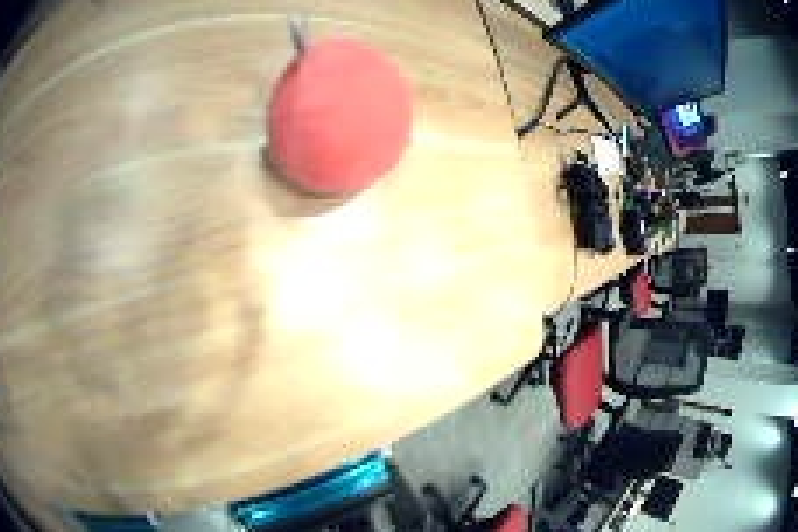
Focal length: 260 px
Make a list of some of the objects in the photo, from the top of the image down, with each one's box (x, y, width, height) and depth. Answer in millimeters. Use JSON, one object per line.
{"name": "red ball", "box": [270, 38, 143, 158], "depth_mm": 149}
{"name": "black bag", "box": [564, 161, 52, 91], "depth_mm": 503}
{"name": "black bag", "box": [620, 206, 28, 50], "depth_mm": 702}
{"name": "red office chair", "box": [620, 266, 34, 52], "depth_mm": 1559}
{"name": "red office chair", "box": [553, 322, 53, 112], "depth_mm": 980}

